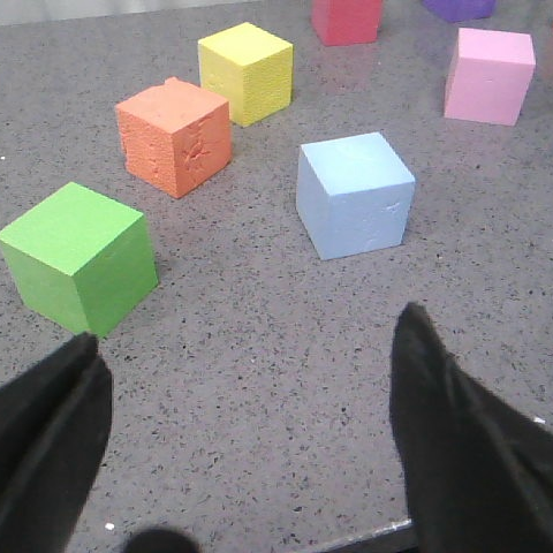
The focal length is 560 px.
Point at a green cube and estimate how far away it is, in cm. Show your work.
Location: (78, 254)
Edges: (43, 201), (124, 315)
Size in pixels = √((124 - 43)² + (315 - 201)²) = 140 px
Real size ≈ 8.3 cm
Distance = focal length · real size / size in pixels = 560 · 8.3 / 140 = 33.2 cm
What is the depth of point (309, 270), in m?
0.384
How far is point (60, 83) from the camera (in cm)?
56.6
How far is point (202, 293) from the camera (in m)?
0.369
